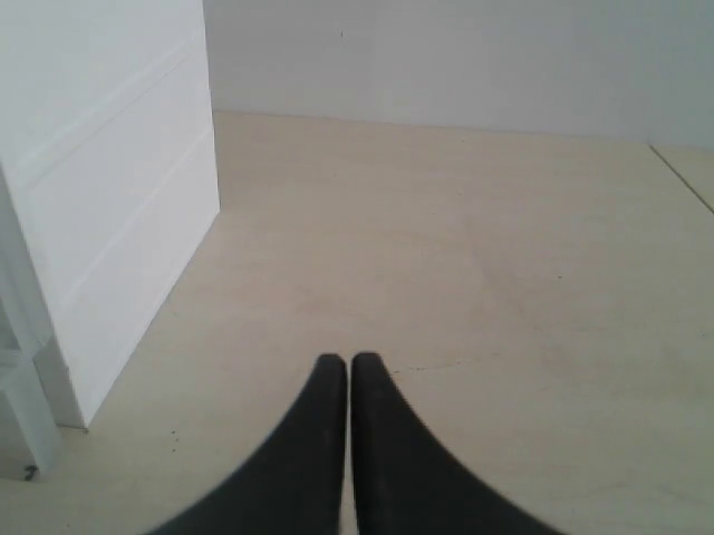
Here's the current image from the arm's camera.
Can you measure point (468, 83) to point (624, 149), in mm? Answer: The 3D distance between point (468, 83) and point (624, 149) comes to 171 mm.
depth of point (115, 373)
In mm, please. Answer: Looking through the camera, point (115, 373) is about 279 mm away.
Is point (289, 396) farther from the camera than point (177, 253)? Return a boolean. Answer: false
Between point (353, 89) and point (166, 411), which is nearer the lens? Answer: Of the two, point (166, 411) and point (353, 89), the one nearest the camera is point (166, 411).
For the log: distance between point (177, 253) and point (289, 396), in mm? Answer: The distance of point (177, 253) from point (289, 396) is about 130 mm.
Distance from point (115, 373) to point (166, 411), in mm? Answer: The straight-line distance between point (166, 411) and point (115, 373) is 38 mm.
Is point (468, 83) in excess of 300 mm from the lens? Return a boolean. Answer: true
